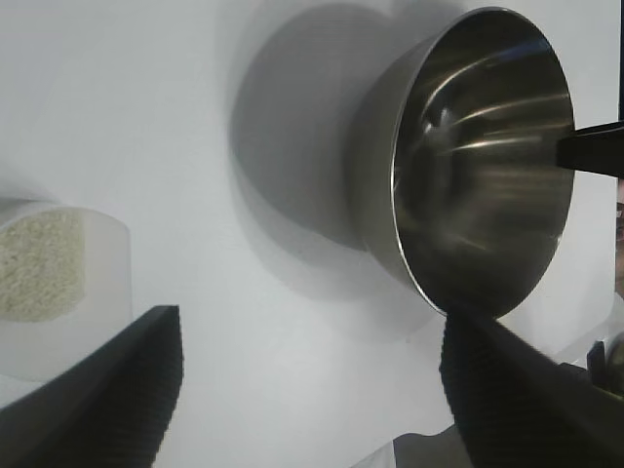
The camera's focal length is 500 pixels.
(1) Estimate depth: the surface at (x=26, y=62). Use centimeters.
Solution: 25.9
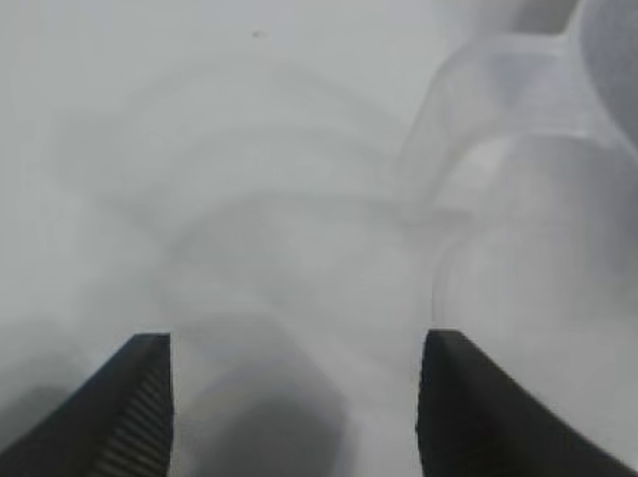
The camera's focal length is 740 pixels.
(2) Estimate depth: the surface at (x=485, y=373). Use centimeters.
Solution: 10.4
